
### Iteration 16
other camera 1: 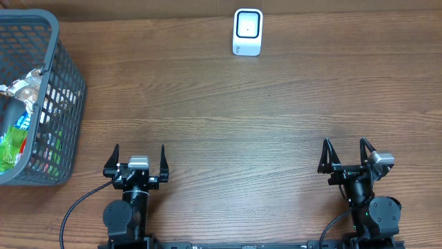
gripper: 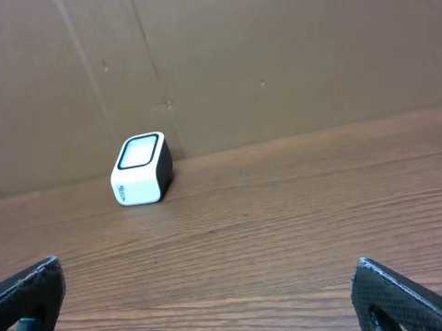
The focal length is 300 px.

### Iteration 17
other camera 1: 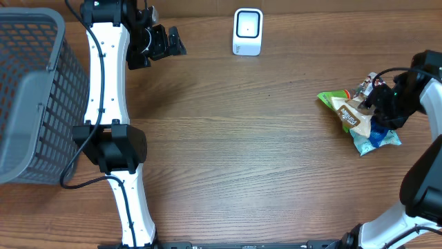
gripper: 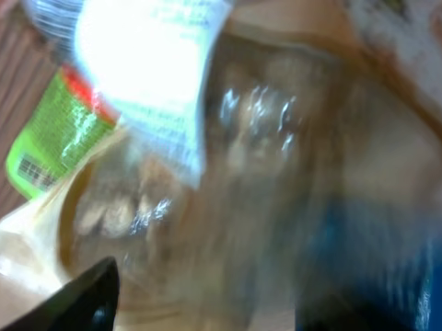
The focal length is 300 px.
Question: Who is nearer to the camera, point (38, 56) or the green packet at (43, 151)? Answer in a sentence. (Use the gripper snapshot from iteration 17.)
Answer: Comparing how far point (38, 56) and the green packet at (43, 151) are from the camera, the nearer is the green packet at (43, 151).

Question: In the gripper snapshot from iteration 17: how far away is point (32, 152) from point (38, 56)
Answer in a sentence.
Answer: Between point (38, 56) and point (32, 152), the distance is 2.4 in.

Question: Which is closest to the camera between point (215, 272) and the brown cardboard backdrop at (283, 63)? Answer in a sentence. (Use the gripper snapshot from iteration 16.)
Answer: Comparing how far point (215, 272) and the brown cardboard backdrop at (283, 63) are from the camera, the nearer is point (215, 272).

